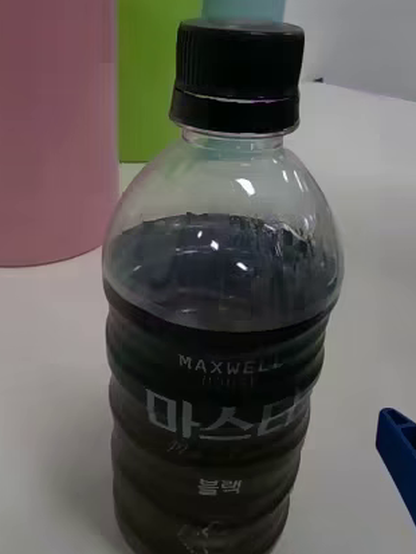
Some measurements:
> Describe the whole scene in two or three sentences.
A clear plastic bottle with a black cap, partly filled with dark liquid, stands in the foreground with "MAXWELL" and Korean lettering on it. Behind it are a pink rounded object, a bright green object and a light blue object partly hidden by the cap. Part of a dark blue object shows at the right edge.
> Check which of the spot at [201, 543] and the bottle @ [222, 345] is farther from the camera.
The spot at [201, 543]
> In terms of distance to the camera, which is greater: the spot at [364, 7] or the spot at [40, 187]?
The spot at [364, 7]
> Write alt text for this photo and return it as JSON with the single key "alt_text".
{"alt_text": "A clear plastic Maxwell bottle with a black cap and dark liquid inside, with pink and green objects behind it."}
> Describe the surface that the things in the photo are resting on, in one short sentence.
They are on a plain, smooth, whitish surface.
